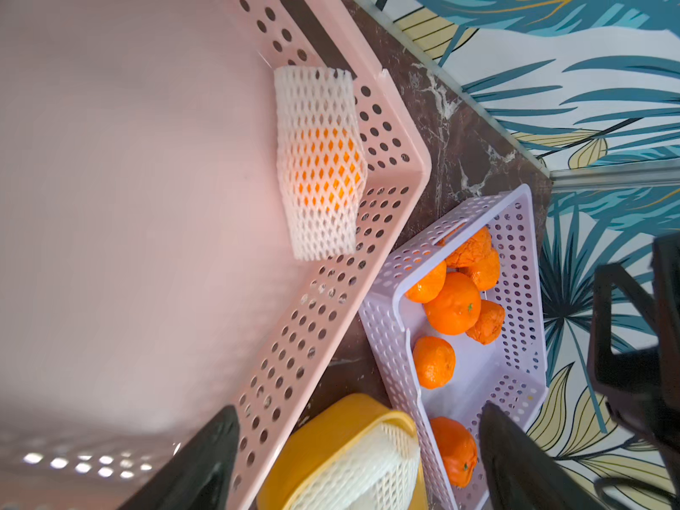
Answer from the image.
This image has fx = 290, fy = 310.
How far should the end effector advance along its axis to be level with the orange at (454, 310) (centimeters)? 21.2 cm
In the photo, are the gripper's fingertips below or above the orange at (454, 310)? below
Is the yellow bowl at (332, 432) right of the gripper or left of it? left
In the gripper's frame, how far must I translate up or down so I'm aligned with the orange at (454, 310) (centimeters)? 12.2 cm down
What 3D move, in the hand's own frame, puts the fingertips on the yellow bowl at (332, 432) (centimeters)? 2.4 cm to the left, then 16.6 cm down, then 10.2 cm forward
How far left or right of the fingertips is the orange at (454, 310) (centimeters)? 11.4 cm to the right
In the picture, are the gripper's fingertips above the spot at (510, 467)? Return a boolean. true
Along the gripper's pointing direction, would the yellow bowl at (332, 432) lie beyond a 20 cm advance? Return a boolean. false
